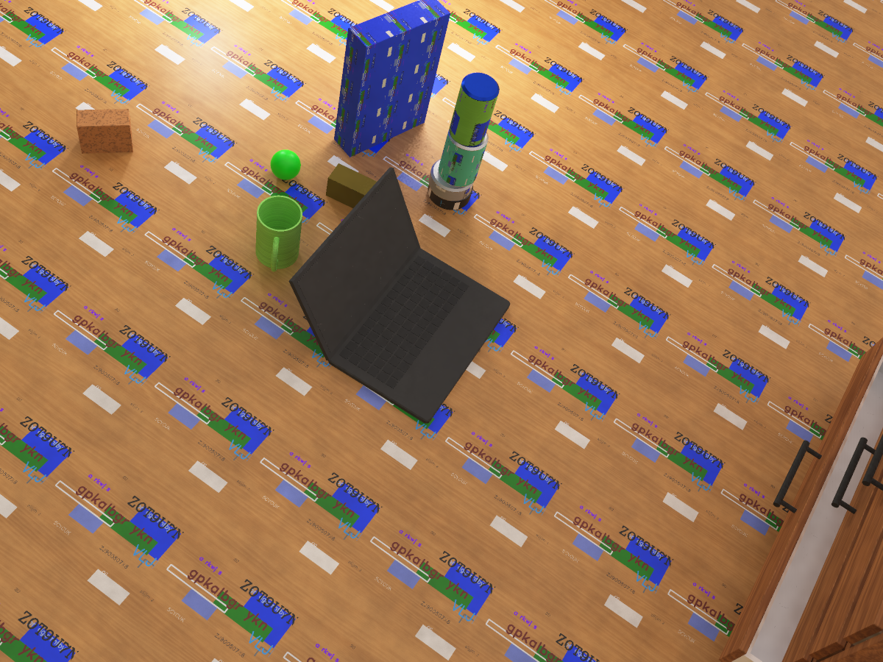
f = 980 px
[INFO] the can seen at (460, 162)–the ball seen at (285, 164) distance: 0.3 m.
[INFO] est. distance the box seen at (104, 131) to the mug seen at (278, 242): 0.4 m.
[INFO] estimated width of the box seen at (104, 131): 0.1 m.
